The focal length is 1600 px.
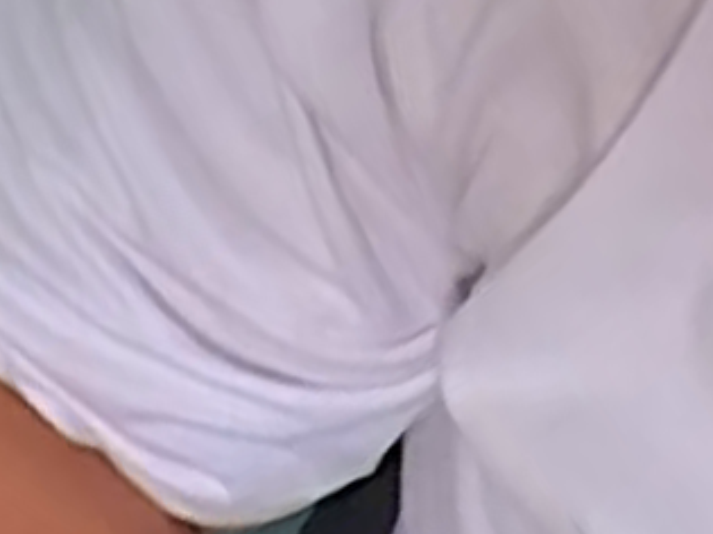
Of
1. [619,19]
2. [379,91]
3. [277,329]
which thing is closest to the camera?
[619,19]

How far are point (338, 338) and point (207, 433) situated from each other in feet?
0.117

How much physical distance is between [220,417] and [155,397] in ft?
0.038

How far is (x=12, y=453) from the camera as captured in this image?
278 millimetres

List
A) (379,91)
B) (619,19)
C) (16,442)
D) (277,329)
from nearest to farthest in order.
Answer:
(619,19)
(379,91)
(277,329)
(16,442)

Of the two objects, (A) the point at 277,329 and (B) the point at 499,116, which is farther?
(A) the point at 277,329

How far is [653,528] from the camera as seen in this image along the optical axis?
188mm

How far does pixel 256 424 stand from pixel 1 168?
0.060m

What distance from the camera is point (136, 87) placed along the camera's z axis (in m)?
0.233

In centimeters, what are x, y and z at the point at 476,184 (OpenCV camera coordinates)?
(1.5, -1.1, 20.6)

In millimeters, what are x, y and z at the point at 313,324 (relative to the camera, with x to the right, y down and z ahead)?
(-6, 8, 235)

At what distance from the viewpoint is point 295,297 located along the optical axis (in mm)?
232

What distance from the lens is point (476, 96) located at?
195 millimetres

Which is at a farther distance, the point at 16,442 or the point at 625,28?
the point at 16,442

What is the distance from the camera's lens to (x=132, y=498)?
11.65 inches

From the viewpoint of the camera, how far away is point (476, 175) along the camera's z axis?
0.204 meters

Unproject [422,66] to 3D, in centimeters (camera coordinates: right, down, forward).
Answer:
(0.8, -2.5, 19.7)

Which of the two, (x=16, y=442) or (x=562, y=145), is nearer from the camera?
(x=562, y=145)

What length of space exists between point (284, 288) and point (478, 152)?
44mm

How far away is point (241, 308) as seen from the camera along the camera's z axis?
0.237 meters

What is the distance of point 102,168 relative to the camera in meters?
0.245

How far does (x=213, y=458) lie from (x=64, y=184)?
5.3cm

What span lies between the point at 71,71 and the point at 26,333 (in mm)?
47
